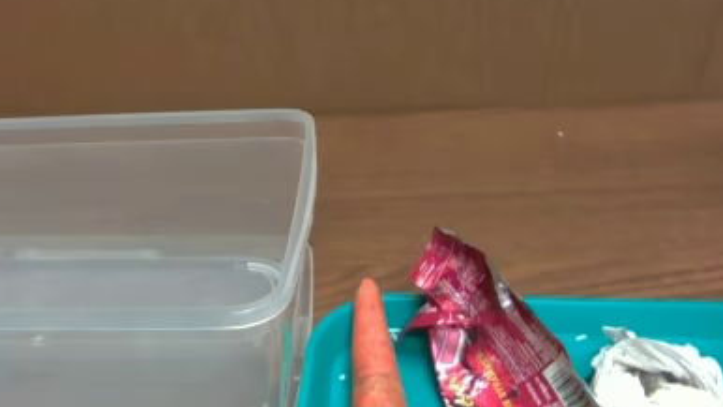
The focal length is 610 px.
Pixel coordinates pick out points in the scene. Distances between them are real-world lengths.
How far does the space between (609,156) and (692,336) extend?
8.76 inches

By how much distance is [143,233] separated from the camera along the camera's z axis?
0.400 meters

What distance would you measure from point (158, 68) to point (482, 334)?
1.453ft

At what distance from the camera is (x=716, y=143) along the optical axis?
1.812 ft

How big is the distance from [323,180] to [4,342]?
32.0cm

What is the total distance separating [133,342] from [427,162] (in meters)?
0.359

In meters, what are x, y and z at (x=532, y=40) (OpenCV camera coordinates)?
(0.157, -0.151, 0.598)

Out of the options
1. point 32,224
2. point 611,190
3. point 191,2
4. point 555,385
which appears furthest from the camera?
point 191,2

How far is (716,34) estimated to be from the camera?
60.4 centimetres

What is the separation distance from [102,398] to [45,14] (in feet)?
1.532

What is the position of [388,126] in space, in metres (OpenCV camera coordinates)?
(0.024, -0.072, 0.596)

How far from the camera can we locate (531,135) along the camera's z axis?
572mm

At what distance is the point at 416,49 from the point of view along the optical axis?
1.964 ft

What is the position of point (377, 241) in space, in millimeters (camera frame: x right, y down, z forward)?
(10, 27, 430)

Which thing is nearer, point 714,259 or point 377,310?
point 377,310

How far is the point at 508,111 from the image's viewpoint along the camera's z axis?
2.029 feet

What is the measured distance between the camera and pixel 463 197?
0.480m

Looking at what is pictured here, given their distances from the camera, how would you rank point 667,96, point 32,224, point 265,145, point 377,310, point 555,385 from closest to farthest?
point 555,385 < point 377,310 < point 265,145 < point 32,224 < point 667,96

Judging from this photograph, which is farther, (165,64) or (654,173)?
(165,64)

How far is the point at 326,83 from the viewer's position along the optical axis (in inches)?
24.09

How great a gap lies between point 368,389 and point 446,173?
269 millimetres

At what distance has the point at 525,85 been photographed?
24.44 inches

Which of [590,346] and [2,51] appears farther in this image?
[2,51]
